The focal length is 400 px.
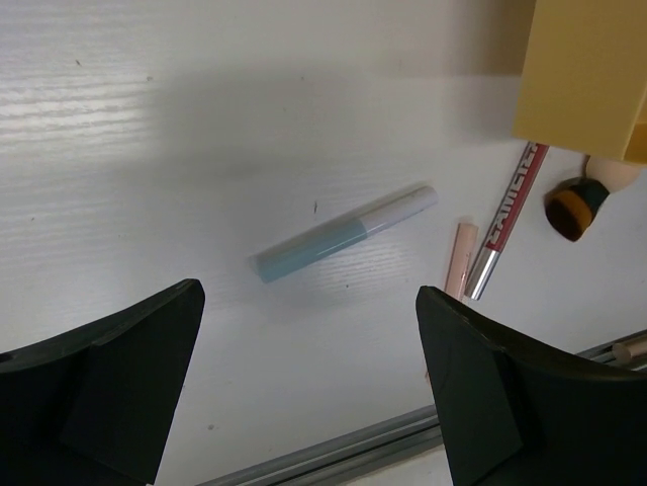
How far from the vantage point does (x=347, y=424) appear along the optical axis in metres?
0.305

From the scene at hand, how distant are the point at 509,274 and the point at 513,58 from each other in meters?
0.159

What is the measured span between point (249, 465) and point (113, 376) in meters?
0.234

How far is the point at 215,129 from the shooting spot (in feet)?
0.689

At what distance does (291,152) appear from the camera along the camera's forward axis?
22.7cm

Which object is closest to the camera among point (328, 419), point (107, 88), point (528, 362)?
point (528, 362)

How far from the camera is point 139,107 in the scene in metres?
0.195

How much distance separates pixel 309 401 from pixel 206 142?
19.0 centimetres

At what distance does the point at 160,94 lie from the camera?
0.644 ft

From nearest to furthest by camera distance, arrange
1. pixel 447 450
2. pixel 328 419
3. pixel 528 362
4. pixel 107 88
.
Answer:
pixel 528 362 < pixel 447 450 < pixel 107 88 < pixel 328 419

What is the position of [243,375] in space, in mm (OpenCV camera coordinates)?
(-53, 84, 260)

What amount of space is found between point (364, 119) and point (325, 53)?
43 millimetres

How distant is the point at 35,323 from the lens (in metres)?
0.208

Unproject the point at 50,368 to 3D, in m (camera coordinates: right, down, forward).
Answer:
(-0.048, 0.021, 0.069)

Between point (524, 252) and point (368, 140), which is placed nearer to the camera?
point (368, 140)

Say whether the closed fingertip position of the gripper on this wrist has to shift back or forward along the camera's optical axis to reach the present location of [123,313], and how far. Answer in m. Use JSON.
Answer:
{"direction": "back", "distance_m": 0.042}

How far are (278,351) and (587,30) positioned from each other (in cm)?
23.1

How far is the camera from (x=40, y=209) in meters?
0.193

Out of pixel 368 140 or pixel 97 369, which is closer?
pixel 97 369

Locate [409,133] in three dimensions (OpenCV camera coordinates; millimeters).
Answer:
(54, -71, 249)

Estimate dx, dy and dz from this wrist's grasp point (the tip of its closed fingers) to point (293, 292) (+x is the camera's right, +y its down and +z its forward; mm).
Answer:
(-13, 12, 105)

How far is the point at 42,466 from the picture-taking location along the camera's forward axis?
7.1 cm

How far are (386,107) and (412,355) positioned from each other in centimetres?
18.3

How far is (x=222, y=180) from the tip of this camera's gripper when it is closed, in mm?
100

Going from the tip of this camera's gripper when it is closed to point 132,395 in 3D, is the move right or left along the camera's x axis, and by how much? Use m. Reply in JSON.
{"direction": "left", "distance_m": 0.041}

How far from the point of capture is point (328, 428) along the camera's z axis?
11.78 inches

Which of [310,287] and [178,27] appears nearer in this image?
[178,27]
